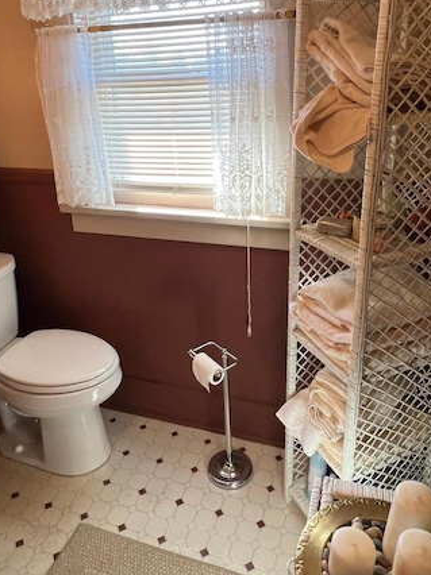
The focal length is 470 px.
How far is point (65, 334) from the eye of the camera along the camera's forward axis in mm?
1997

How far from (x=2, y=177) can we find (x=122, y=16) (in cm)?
86

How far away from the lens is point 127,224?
73.6 inches

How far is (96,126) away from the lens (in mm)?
1710

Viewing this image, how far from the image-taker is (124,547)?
170cm

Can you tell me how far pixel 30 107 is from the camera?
1.82 metres

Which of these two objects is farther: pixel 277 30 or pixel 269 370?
pixel 269 370

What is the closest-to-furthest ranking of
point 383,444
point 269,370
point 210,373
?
1. point 383,444
2. point 210,373
3. point 269,370

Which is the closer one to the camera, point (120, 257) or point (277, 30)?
point (277, 30)

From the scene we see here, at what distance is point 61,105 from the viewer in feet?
5.55

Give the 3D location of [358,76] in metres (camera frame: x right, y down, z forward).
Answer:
(0.31, -0.46, 0.98)

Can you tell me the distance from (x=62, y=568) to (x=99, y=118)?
1536mm

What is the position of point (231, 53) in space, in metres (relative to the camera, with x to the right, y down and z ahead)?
(0.05, -0.75, 1.43)

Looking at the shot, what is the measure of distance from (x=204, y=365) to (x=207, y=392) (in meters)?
0.46

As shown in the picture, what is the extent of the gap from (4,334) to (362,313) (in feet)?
4.84

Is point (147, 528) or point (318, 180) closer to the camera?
point (318, 180)

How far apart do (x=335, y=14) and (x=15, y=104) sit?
1.28 metres

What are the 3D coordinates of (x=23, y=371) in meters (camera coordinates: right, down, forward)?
(-0.70, 0.29, 1.77)

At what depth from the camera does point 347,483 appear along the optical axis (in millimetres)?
1070

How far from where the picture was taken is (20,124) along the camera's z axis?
73.7 inches

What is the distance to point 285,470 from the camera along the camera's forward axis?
1.76 metres

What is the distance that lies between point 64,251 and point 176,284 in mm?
532

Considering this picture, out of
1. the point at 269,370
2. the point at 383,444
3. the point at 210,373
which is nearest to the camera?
the point at 383,444
